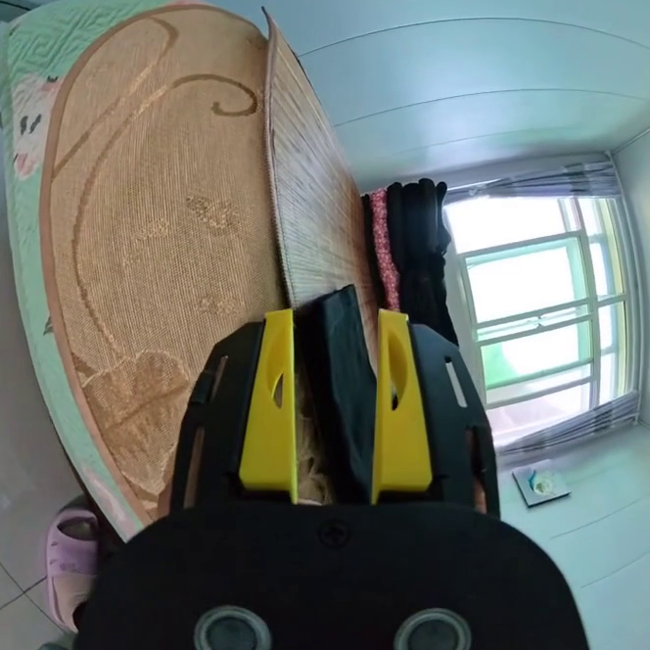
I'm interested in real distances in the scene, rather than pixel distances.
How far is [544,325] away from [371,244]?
3.616 metres

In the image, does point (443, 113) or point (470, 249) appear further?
point (470, 249)

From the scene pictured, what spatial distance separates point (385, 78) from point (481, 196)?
2407 millimetres

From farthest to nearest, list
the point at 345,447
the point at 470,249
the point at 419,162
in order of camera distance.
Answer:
the point at 470,249
the point at 419,162
the point at 345,447

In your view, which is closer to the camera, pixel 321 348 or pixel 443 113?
pixel 321 348

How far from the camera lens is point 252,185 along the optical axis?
26.4cm

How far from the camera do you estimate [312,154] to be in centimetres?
42.9

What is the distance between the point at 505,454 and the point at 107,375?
472.6cm

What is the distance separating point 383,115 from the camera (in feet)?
6.153

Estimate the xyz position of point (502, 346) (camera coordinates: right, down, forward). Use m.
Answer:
(2.571, 0.315, 3.513)

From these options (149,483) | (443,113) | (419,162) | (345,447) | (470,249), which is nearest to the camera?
(149,483)

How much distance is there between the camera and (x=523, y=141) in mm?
2245

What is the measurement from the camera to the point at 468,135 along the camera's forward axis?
222.6 cm

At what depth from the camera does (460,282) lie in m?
3.475

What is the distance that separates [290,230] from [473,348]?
3.851 m

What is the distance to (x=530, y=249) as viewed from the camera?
3.182 metres

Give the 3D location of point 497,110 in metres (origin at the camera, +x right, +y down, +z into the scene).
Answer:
(1.560, -1.944, 1.739)

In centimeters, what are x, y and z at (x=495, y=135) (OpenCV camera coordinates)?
(181.5, -201.4, 218.4)

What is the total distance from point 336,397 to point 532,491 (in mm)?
4258

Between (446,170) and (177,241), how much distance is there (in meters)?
3.854

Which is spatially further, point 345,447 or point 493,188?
point 493,188

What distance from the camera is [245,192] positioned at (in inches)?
10.25

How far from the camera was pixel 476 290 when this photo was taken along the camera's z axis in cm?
356.7
